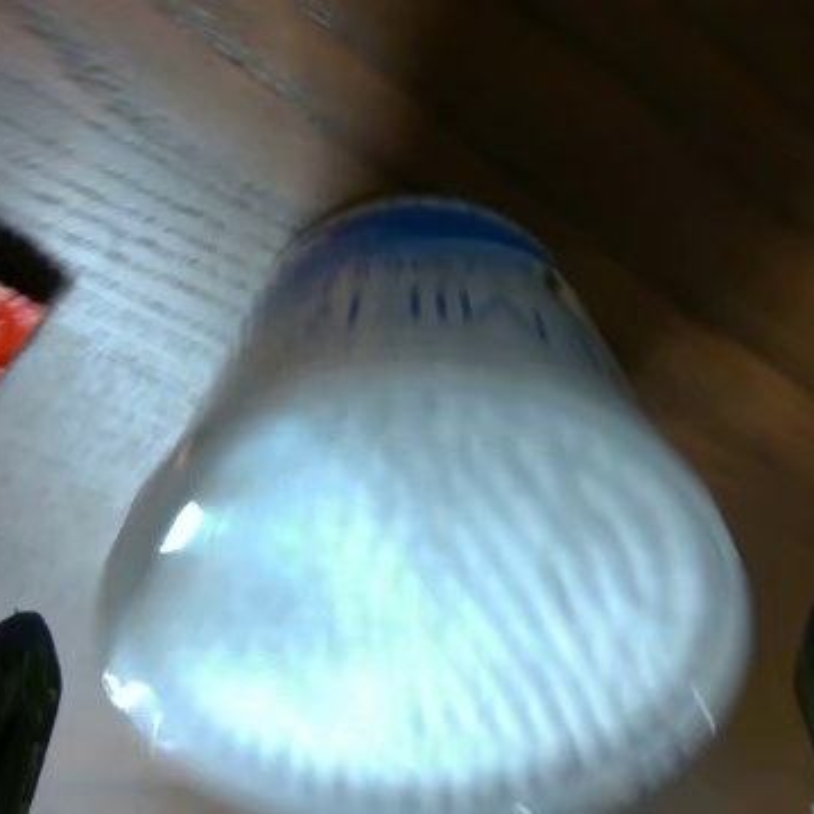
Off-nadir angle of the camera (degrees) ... 30°
